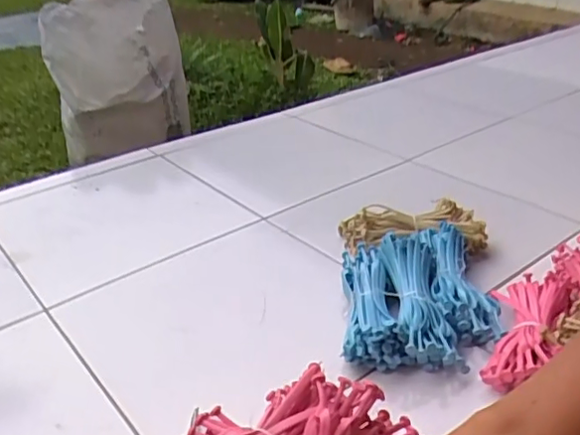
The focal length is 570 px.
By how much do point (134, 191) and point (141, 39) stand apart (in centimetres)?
52.7

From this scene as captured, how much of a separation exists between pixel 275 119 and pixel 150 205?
440 mm

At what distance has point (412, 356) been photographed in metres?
0.659

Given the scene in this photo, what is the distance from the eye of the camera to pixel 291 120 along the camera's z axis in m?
1.419

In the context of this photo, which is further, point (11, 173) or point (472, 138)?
point (11, 173)

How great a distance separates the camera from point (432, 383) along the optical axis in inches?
27.06

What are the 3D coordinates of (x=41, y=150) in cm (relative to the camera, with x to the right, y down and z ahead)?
(-85.1, -22.9, 196.5)

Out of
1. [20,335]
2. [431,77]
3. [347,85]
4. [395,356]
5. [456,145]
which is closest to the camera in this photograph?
[395,356]

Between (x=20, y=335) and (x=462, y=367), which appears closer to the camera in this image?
(x=462, y=367)

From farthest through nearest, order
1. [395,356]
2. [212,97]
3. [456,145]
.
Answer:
[212,97] → [456,145] → [395,356]

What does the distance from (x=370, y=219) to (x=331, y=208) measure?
249 millimetres

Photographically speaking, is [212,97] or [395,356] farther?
[212,97]

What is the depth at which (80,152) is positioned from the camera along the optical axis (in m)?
1.553

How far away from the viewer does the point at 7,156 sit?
1941mm

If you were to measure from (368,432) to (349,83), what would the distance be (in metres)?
2.366

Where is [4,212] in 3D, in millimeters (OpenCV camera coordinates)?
(-527, -10, 1061)

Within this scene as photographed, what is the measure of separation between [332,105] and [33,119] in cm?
126.7

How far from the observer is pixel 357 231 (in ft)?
2.939

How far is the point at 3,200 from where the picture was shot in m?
1.090

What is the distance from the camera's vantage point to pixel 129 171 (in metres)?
1.175

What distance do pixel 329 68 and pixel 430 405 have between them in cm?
225.8

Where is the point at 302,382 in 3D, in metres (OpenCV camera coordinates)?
(0.012, 0.163, 0.565)

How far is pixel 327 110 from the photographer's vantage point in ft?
4.830
